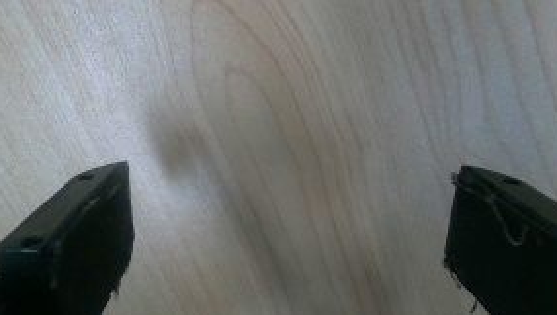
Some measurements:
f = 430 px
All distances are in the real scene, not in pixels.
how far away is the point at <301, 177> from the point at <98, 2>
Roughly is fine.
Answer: approx. 8 cm
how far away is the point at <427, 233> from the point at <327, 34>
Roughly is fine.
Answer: approx. 7 cm
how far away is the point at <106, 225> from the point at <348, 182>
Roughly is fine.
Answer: approx. 7 cm
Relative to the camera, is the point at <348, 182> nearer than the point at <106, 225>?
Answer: no
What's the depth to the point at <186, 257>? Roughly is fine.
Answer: approx. 13 cm
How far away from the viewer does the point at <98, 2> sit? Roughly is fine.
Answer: approx. 11 cm
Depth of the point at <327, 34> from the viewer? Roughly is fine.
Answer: approx. 12 cm
